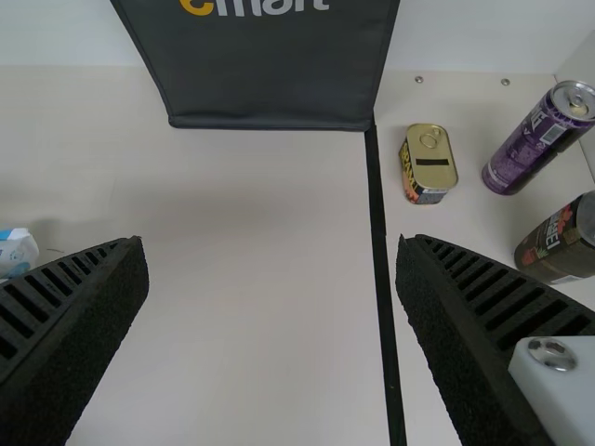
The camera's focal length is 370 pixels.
spatial distance pixel (368, 81) to pixel (269, 267) (cm)	26.7
pixel (29, 70) depth estimate (cm)	58.2
pixel (524, 90) observed depth (cm)	58.3
pixel (368, 81) z distance from camera (cm)	46.5
